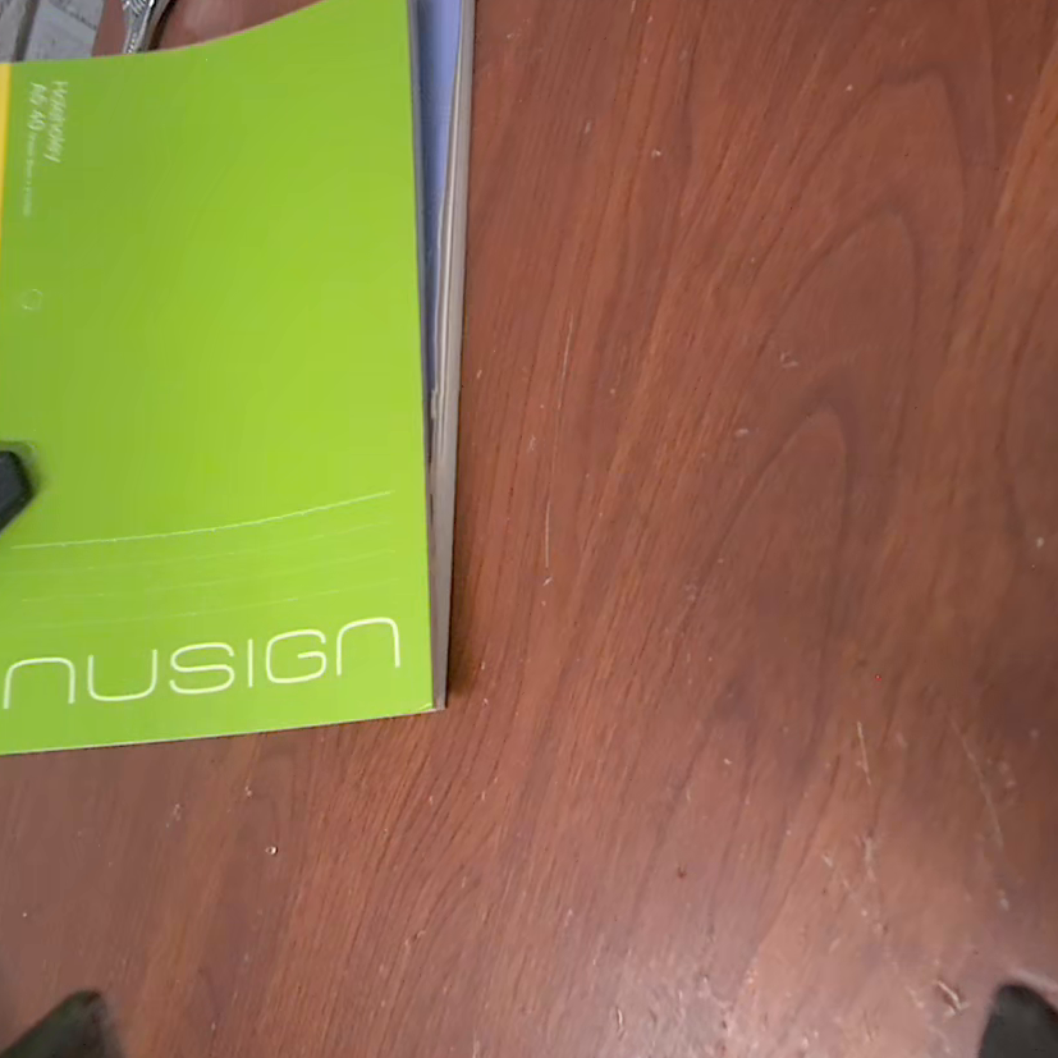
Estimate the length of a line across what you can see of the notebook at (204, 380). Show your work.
Actual span ≈ 21.5 cm
Edge pixels: (189, 737), (219, 39)
Apparent span = √((219 − 189)² + (737 − 39)²) = 699 px
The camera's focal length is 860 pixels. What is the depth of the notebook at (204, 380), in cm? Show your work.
Distance = focal length × actual span / apparent span = 860 × 21.5 / 699 = 26.5 cm
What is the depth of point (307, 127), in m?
0.272
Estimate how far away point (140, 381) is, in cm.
26.7
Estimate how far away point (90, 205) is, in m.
0.285
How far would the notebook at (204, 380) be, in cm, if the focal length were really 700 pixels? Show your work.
Distance = focal length × actual span / apparent span = 700 × 21.5 / 699 = 21.5 cm
